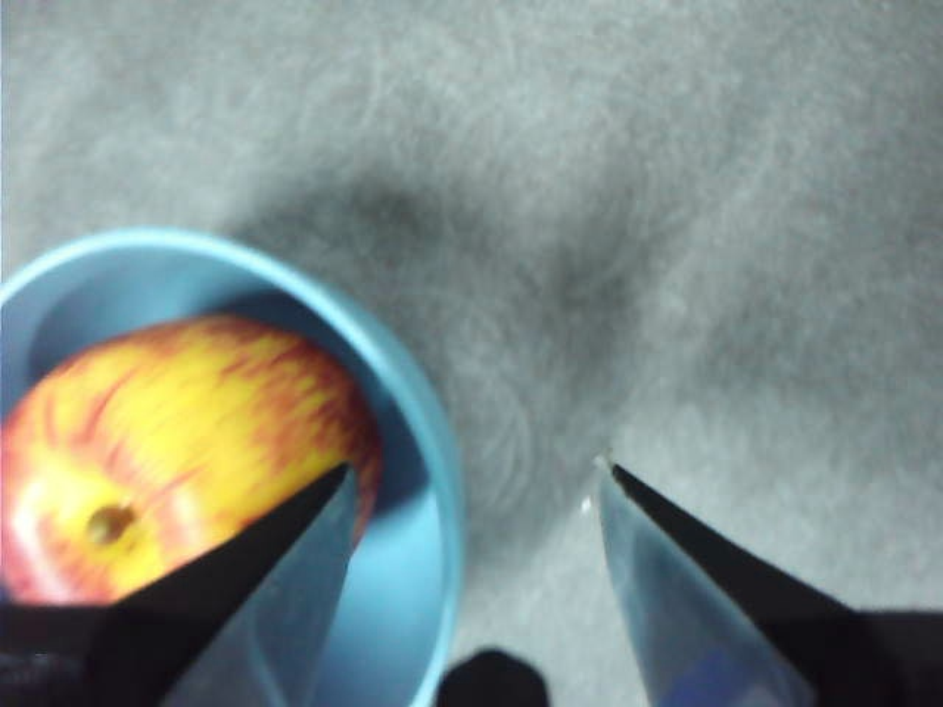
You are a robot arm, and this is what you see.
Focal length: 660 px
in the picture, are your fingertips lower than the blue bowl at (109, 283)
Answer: Yes.
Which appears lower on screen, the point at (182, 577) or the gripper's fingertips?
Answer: The point at (182, 577).
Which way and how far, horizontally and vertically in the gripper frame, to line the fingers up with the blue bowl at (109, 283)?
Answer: Left by 78 mm, up by 35 mm.
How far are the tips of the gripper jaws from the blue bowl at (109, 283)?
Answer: 88 mm.
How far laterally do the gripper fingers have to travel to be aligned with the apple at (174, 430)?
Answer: Left by 53 mm.
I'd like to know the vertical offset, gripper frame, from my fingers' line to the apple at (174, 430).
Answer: Up by 18 mm.
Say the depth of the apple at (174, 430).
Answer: 115 mm.
